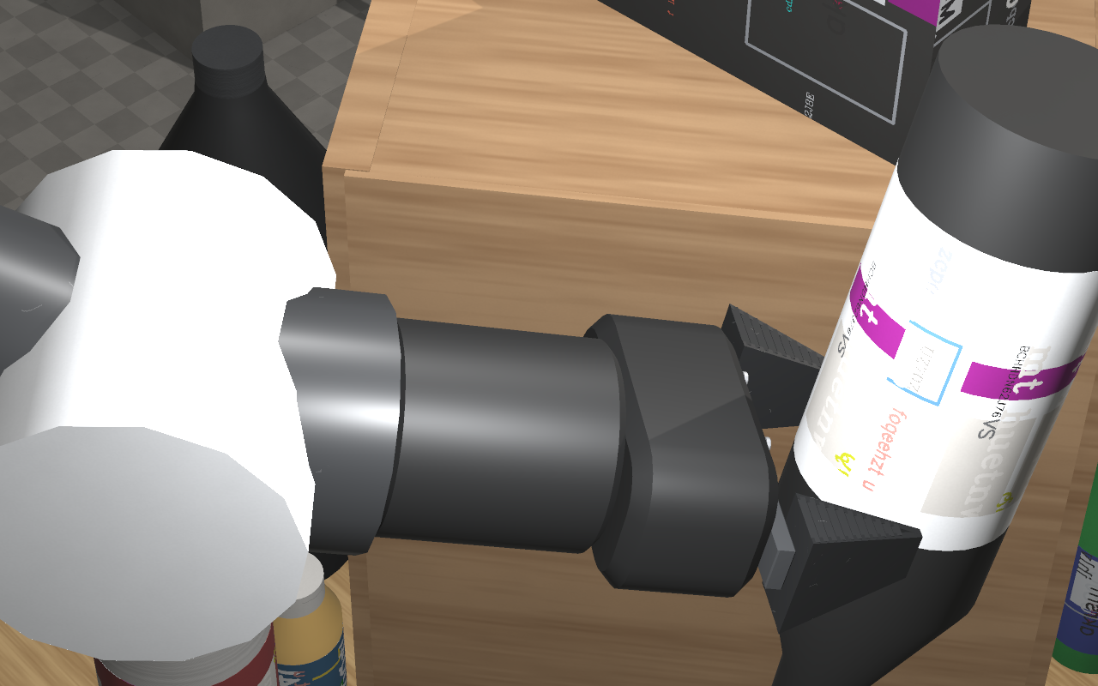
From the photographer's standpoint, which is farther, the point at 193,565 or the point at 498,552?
the point at 498,552

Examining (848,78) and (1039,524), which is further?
(1039,524)

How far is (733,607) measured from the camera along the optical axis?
113.2cm

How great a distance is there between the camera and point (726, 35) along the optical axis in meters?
1.017

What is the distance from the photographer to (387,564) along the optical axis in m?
1.144

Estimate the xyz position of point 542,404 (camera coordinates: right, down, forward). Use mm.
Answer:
(-2, 19, 809)

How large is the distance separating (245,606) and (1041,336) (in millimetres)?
253

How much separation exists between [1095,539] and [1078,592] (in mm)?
40

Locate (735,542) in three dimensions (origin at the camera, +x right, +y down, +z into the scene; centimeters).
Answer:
(5.8, 6.2, 81.5)

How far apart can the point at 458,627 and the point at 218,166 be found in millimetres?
402

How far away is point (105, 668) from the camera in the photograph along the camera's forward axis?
42.85 inches

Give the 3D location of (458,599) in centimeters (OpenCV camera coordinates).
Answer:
(-4.0, 11.2, 115.4)

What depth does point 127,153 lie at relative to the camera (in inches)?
31.98

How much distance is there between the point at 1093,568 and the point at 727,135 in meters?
0.342

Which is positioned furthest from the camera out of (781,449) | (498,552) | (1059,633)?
(1059,633)

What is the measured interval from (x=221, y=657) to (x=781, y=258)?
0.285 meters

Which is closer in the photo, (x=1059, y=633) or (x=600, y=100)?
(x=600, y=100)

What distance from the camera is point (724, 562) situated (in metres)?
0.820

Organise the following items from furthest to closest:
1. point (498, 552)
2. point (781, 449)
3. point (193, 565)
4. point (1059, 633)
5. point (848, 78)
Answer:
point (1059, 633) > point (498, 552) > point (781, 449) > point (848, 78) > point (193, 565)

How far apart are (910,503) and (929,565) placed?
0.027 meters

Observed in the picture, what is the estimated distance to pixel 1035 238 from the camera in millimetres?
776

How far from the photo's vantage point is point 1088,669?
1276mm

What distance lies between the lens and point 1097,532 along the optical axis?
121.1 centimetres
